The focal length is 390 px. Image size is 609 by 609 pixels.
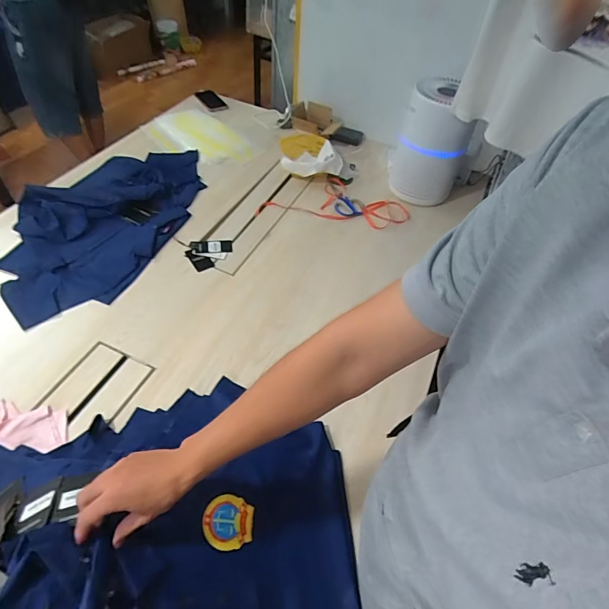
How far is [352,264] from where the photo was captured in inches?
41.36

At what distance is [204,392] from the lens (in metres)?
0.788

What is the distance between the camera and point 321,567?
60.2cm

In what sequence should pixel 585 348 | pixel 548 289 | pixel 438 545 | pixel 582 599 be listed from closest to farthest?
pixel 582 599 → pixel 585 348 → pixel 548 289 → pixel 438 545

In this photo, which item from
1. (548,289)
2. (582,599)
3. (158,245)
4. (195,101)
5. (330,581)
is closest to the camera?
(582,599)

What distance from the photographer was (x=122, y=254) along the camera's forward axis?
100.4 centimetres

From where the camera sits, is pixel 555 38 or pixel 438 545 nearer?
pixel 438 545

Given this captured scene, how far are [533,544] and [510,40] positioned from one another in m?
0.933

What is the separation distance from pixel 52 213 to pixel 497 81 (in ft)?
3.726

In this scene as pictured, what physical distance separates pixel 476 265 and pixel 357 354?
15.1 cm

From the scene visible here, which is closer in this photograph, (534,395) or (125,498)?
(534,395)

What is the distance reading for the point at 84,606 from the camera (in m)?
0.430

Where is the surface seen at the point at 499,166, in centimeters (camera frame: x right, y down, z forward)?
(60.1, -42.7, 121.8)

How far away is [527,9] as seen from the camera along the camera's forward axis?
0.765m

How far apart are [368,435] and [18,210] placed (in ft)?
3.488

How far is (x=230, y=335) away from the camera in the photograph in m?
0.879

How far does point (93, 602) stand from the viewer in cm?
43.8

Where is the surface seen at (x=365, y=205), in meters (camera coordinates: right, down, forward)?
(0.185, -0.300, 1.195)

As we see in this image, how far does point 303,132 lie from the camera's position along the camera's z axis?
4.308 ft

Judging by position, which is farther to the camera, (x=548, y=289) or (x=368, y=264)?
(x=368, y=264)

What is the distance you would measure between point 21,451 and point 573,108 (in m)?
1.274

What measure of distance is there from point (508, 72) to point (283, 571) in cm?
103.4

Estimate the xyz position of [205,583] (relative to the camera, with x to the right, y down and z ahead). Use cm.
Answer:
(-13.1, 36.9, 52.2)
